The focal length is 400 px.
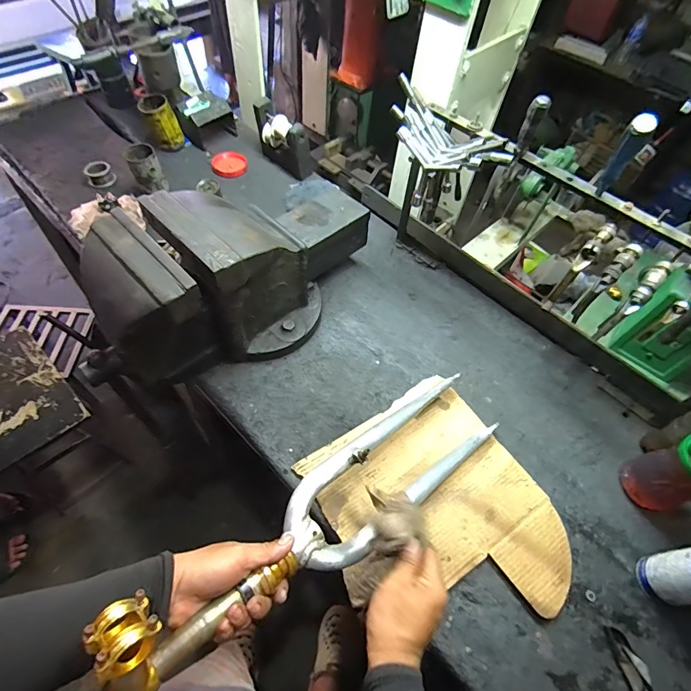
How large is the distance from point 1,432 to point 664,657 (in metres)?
1.375

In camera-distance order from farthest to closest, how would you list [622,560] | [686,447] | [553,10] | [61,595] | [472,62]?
1. [553,10]
2. [472,62]
3. [622,560]
4. [686,447]
5. [61,595]

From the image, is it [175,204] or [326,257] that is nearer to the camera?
[175,204]

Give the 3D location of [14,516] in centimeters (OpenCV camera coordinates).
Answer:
(-108.7, 56.1, 130.6)

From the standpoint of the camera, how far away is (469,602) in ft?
1.892

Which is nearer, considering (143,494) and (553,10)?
(143,494)

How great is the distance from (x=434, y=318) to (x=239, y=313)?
0.422m

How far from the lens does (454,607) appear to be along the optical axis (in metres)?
0.573

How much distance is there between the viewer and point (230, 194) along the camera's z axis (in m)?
1.003

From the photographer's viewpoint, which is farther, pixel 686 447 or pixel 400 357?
pixel 400 357

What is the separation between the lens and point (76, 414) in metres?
1.013

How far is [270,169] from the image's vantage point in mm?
1082

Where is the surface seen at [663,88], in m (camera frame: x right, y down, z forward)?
(1.508, -1.217, 1.886)

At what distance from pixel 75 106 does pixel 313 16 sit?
79.6 centimetres

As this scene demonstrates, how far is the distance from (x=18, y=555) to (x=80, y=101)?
1385 mm

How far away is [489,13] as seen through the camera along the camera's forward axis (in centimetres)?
96.1

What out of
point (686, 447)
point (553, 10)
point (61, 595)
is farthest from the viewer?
point (553, 10)

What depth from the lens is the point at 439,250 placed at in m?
0.914

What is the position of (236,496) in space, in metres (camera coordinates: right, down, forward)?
(-0.406, 0.566, 1.486)

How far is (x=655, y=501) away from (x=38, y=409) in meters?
1.338

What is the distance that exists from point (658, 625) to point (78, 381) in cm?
171.8

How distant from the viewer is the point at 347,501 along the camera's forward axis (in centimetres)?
63.2

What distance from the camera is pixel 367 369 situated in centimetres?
77.2
